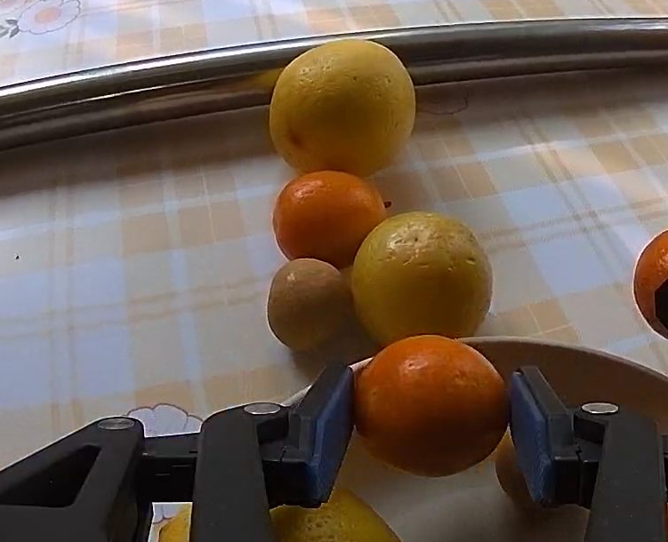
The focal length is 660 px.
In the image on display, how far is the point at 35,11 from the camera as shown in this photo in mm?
350

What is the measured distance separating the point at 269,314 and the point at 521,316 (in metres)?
0.091

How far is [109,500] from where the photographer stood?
0.079 m

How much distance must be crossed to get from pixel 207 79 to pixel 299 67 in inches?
2.20

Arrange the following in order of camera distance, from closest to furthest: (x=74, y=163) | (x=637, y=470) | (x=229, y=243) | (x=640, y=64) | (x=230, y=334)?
1. (x=637, y=470)
2. (x=230, y=334)
3. (x=229, y=243)
4. (x=74, y=163)
5. (x=640, y=64)

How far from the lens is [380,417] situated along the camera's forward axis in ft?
0.453

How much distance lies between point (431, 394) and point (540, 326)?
0.114m

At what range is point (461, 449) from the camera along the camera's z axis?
13.5 cm

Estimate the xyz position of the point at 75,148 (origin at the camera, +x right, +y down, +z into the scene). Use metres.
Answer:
(-0.117, -0.052, 0.278)

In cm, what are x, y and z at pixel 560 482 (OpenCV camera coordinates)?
(3.5, 3.5, 9.9)

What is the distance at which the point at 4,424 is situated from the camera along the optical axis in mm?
202

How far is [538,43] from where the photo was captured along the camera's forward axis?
30.4 centimetres

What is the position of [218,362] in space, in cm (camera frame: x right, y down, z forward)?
(-3.9, 3.1, 22.1)

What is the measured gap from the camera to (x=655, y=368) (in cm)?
22.3

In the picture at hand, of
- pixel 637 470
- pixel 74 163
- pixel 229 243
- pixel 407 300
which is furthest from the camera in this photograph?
pixel 74 163

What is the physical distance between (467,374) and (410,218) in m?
0.082

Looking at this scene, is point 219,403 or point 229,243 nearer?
point 219,403

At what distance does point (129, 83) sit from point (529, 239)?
180mm

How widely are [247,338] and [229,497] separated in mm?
148

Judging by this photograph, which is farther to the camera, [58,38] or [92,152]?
[58,38]

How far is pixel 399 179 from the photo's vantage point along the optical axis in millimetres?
276

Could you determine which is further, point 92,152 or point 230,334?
point 92,152

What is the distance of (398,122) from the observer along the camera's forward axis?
0.247 meters
